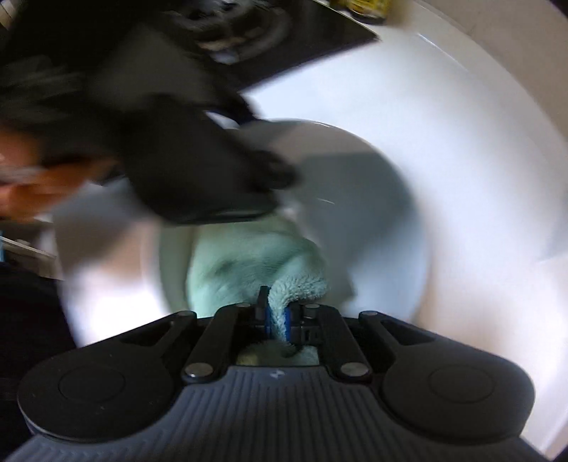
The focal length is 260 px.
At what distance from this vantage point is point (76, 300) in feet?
0.77

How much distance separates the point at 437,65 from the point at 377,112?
16.8 cm

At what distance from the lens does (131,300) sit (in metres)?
0.23

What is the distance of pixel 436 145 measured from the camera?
9.82 inches

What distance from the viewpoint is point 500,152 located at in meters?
0.24

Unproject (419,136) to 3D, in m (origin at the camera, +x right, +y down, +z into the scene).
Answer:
(0.158, -0.103, 0.254)

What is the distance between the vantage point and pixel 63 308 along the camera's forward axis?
0.760ft

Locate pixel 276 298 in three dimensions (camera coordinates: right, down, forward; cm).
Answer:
(0.0, 2.9, 10.8)

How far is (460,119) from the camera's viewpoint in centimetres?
25.7

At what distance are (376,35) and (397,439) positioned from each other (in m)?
0.45

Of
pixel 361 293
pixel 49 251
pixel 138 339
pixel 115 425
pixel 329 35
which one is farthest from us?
pixel 329 35

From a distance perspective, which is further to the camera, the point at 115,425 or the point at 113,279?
the point at 113,279

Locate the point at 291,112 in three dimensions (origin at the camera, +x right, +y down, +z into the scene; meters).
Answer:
(0.015, -0.128, 0.273)

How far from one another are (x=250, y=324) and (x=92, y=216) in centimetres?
27.0

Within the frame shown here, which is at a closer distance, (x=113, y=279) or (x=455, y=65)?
(x=113, y=279)

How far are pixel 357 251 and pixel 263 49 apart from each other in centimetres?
28.8

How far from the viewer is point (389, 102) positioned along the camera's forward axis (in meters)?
0.27

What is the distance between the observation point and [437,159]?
0.24 meters

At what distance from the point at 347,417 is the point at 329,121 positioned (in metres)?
0.28

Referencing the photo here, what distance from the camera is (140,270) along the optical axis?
0.24m

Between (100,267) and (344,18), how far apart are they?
0.49m

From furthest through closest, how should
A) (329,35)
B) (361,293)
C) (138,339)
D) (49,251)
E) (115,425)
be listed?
(329,35), (49,251), (361,293), (138,339), (115,425)
